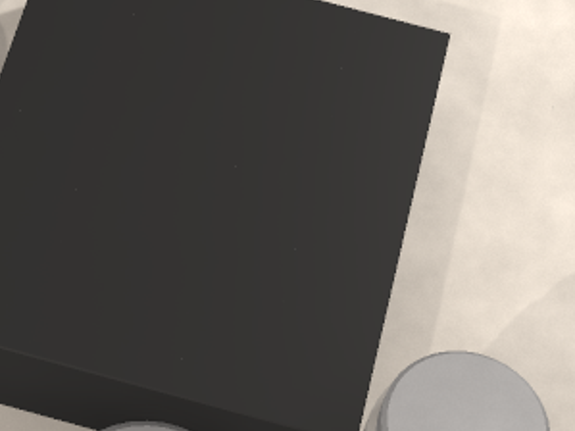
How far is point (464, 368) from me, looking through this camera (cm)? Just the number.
82.2
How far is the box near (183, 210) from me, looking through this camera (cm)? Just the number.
93.9
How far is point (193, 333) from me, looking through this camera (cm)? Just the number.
90.9
